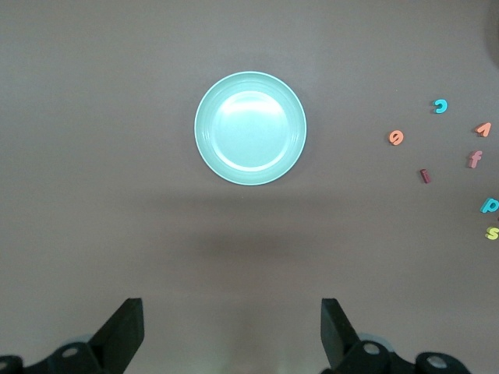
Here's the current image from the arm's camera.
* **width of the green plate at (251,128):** 19.7 centimetres
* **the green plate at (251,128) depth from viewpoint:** 54.8 centimetres
